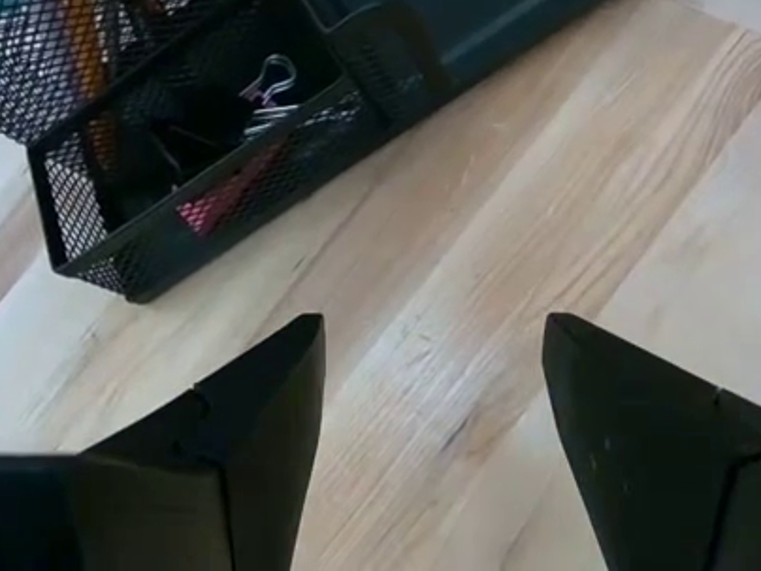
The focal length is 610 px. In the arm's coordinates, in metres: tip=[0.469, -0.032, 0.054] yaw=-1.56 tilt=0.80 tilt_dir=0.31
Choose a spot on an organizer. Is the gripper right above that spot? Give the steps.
Organizer: at (112, 21)
Going straight down, the gripper lands at: (486, 393)
Gap right in the picture ≈ -0.094 m
Gap up in the picture ≈ 0.103 m
Picture right, in the arm's axes = (cos(yaw), sin(yaw)) = (cos(-1.56), sin(-1.56)) = (0.011, -1.000)
Picture up, in the arm's axes = (-sin(yaw), cos(yaw)) = (1.000, 0.011)
Move = gap right × picture right + gap up × picture up = -0.094 × (0.011, -1.000) + 0.103 × (1.000, 0.011) = (0.102, 0.095) m
Goal = tip + move = (0.469, -0.032) + (0.102, 0.095) = (0.571, 0.063) m
Distance to move = √(0.102² + 0.095²) = 0.139 m
Lined up (within 0.02 m)? 0.139 ≥ 0.02, so no
